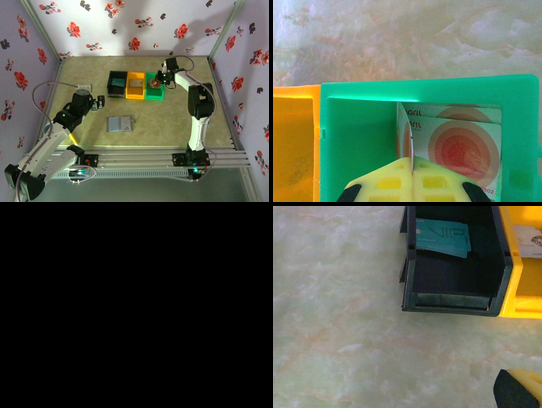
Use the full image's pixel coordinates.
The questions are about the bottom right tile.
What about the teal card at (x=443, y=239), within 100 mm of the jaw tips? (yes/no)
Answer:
no
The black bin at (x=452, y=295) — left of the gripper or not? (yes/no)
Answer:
no
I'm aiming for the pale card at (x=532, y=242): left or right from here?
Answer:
right
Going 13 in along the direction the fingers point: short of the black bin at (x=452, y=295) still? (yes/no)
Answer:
no
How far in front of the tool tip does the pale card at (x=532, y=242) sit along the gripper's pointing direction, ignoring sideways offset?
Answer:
12 in
